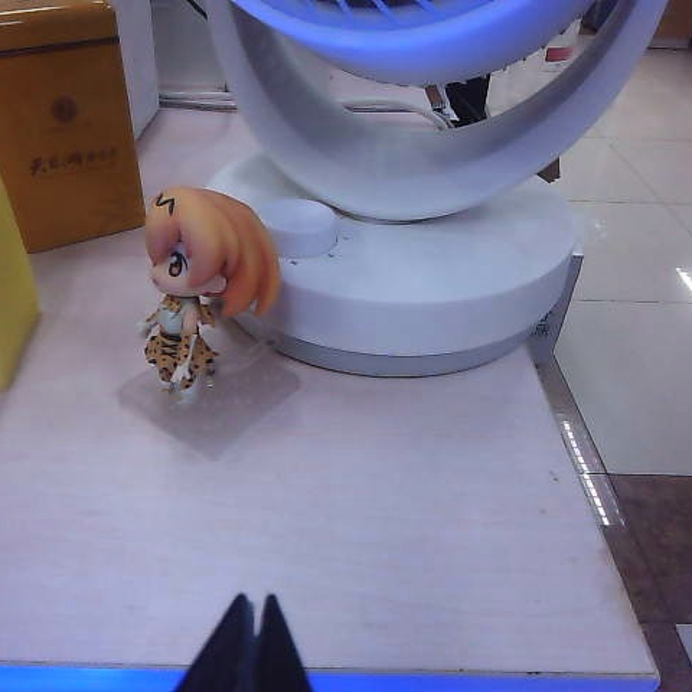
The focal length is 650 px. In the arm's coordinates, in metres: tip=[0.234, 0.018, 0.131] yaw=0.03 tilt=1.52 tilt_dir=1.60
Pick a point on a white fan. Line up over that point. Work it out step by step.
White fan: pixel (423, 216)
Going straight down, the gripper lands: below the picture
Gap right in the picture ≈ 0.061 m
Gap up in the picture ≈ 0.259 m
Picture right, in the arm's axes = (cos(yaw), sin(yaw)) = (cos(0.03), sin(0.03)) = (1.000, 0.030)
Picture up, in the arm's axes = (-sin(yaw), cos(yaw)) = (-0.030, 1.000)
Move = gap right × picture right + gap up × picture up = 0.061 × (1.000, 0.030) + 0.259 × (-0.030, 1.000) = (0.053, 0.261) m
Goal = tip + move = (0.234, 0.018) + (0.053, 0.261) = (0.287, 0.279) m
Distance to move = √(0.053² + 0.261²) = 0.266 m
Already lined up (within 0.02 m)? 0.266 ≥ 0.02, so no
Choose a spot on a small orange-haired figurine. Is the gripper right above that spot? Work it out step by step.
Small orange-haired figurine: pixel (199, 296)
Going straight down, the gripper lands: below the picture
Gap right in the picture ≈ -0.041 m
Gap up in the picture ≈ 0.175 m
Picture right, in the arm's axes = (cos(yaw), sin(yaw)) = (cos(0.03), sin(0.03)) = (1.000, 0.030)
Picture up, in the arm's axes = (-sin(yaw), cos(yaw)) = (-0.030, 1.000)
Move = gap right × picture right + gap up × picture up = -0.041 × (1.000, 0.030) + 0.175 × (-0.030, 1.000) = (-0.046, 0.174) m
Goal = tip + move = (0.234, 0.018) + (-0.046, 0.174) = (0.188, 0.192) m
Distance to move = √((-0.046)² + 0.174²) = 0.180 m
Lined up (within 0.02 m)? 0.180 ≥ 0.02, so no
